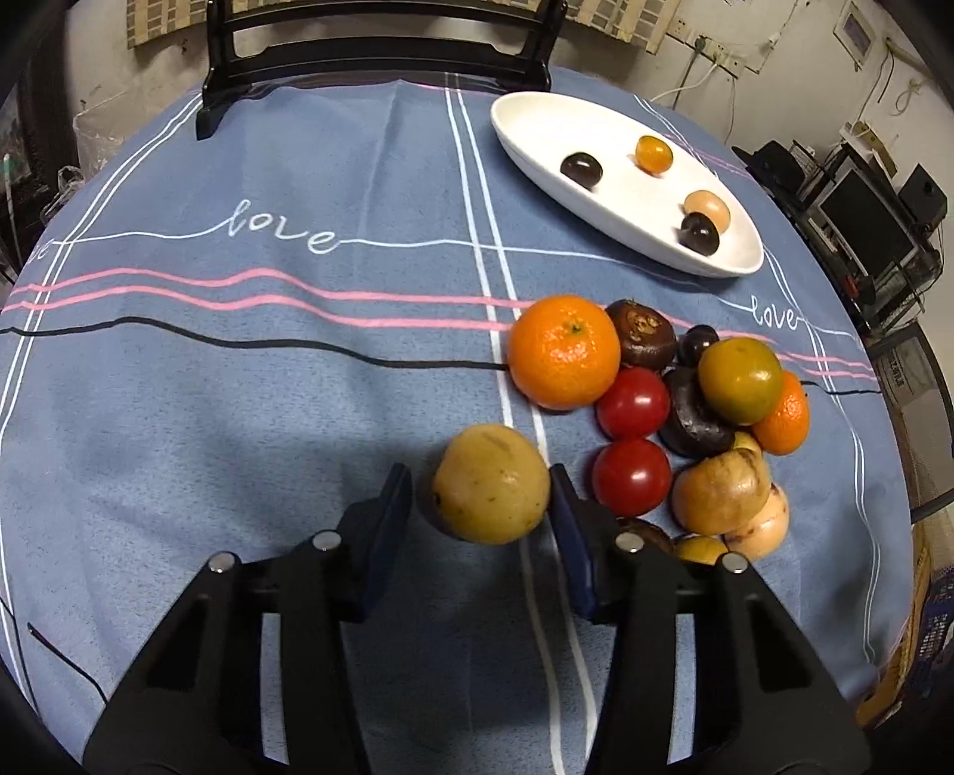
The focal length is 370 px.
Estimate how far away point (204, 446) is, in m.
0.104
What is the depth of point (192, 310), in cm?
12.9
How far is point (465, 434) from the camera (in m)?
0.114
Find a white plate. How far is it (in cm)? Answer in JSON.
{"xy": [537, 114], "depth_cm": 26.9}
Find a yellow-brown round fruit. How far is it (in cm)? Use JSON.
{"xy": [491, 483], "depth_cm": 10.1}
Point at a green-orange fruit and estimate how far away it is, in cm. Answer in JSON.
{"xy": [740, 379], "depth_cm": 12.1}
